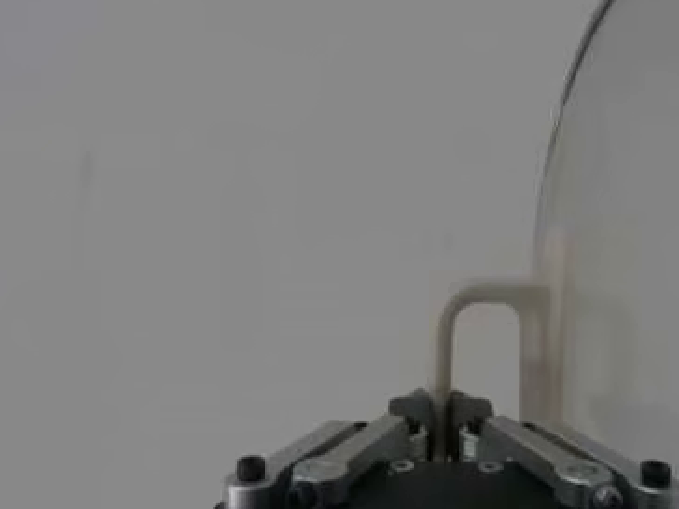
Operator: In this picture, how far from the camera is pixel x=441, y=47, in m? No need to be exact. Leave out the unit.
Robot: 0.50
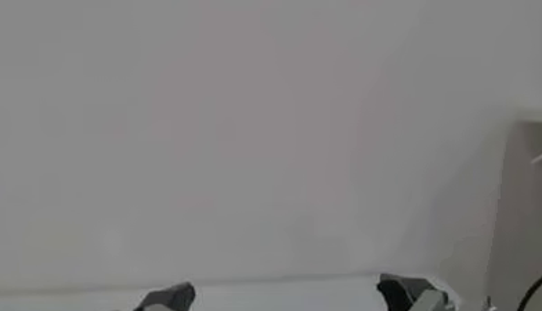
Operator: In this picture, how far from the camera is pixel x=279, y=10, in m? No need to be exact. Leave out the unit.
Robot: 0.57
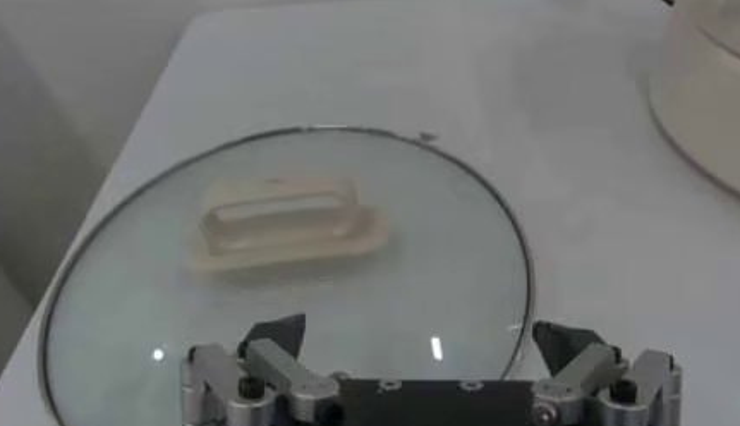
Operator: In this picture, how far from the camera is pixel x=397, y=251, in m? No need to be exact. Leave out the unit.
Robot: 0.34
